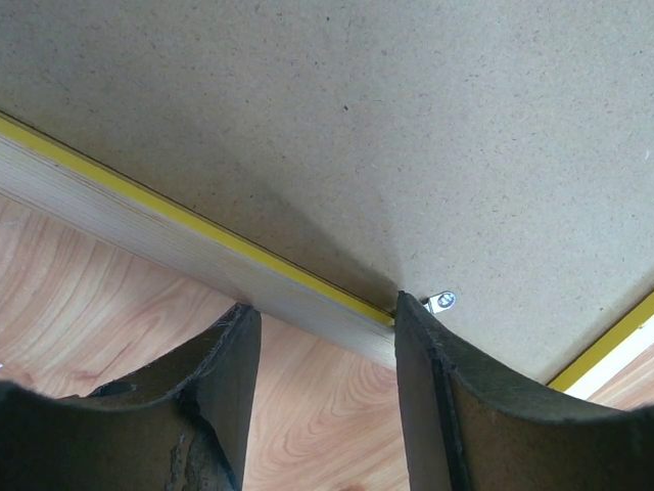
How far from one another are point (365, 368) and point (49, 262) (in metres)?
0.120

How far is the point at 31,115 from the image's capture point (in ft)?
0.369

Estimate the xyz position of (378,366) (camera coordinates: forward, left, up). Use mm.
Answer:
(182, -21, -50)

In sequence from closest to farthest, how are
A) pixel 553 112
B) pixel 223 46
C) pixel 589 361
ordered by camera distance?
pixel 223 46 → pixel 553 112 → pixel 589 361

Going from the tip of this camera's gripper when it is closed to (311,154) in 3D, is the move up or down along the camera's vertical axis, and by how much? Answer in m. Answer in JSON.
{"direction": "up", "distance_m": 0.045}

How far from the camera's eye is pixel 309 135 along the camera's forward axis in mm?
125

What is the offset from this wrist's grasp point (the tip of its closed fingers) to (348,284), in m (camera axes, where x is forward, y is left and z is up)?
(0.006, -0.007, 0.005)

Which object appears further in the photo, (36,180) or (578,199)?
(578,199)

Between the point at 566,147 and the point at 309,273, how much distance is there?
3.66 inches

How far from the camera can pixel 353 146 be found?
0.423ft

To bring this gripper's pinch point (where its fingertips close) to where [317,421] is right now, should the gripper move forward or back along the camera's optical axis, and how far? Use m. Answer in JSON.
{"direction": "forward", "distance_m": 0.043}

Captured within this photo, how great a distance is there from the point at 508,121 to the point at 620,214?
63 millimetres

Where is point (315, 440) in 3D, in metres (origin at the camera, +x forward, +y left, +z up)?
(0.199, 0.005, -0.088)

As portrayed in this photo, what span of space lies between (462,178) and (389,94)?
0.037 meters

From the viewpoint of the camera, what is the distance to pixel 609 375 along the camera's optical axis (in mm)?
195

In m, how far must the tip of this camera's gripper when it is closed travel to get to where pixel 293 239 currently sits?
0.024

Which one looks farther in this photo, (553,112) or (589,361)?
(589,361)

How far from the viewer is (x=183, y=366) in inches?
3.33

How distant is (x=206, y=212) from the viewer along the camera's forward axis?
0.438 feet

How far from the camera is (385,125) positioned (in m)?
0.127

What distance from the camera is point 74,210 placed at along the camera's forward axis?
0.124 meters

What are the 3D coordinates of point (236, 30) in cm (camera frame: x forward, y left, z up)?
(10.9, 2.2, 5.3)

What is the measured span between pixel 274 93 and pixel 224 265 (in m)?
0.055

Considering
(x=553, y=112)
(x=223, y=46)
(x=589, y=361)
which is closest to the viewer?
(x=223, y=46)

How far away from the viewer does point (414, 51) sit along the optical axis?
0.118 m

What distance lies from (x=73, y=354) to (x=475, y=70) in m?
0.159

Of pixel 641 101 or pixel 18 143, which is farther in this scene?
pixel 641 101
